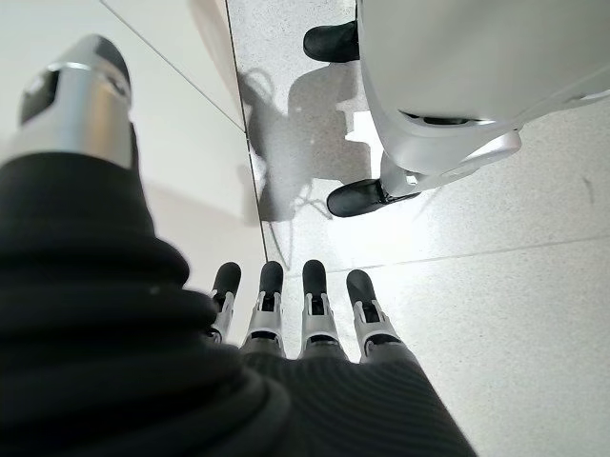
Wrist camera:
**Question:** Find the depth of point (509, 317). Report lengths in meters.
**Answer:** Roughly 0.575 m.

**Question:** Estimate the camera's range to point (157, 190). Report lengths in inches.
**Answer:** It's 9.8 in away.

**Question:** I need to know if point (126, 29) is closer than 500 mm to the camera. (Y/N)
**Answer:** Y

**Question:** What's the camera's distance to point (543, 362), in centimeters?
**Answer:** Depth: 56.6 cm.

